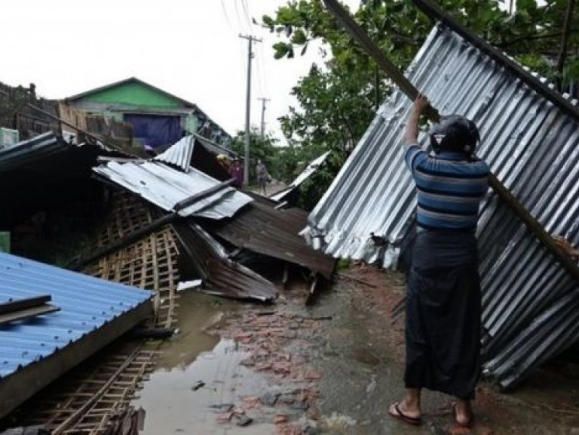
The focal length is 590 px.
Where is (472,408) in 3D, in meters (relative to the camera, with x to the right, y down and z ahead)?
(1.22, 1.27, 3.84)

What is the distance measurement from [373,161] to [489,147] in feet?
2.87

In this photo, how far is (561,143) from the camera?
4.07m

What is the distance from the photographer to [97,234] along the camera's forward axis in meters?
7.95

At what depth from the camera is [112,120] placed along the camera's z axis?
2094 cm

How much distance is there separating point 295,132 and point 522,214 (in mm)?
10308

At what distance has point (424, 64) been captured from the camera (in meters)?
4.67

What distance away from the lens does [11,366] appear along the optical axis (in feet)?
10.8

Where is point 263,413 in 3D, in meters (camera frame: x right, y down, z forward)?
(-0.17, 1.30, 3.91)

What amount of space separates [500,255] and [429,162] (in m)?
1.16

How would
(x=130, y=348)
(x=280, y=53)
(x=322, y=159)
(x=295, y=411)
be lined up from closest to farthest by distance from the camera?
(x=295, y=411) → (x=130, y=348) → (x=280, y=53) → (x=322, y=159)

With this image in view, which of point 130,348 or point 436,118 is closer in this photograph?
point 436,118

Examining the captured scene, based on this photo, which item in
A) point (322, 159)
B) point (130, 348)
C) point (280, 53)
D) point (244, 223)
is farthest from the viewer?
point (322, 159)

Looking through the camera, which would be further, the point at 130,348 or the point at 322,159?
the point at 322,159

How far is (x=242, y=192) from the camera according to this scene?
38.5 ft

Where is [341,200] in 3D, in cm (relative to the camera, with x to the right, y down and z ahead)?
(40, -13, 454)

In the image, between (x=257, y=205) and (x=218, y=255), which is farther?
(x=257, y=205)

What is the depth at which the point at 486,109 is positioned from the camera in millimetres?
4331

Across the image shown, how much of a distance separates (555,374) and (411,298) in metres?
1.72

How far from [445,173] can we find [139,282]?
4481 mm

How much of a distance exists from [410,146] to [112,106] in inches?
1206

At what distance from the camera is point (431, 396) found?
160 inches

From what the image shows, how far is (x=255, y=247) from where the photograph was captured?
26.4 ft
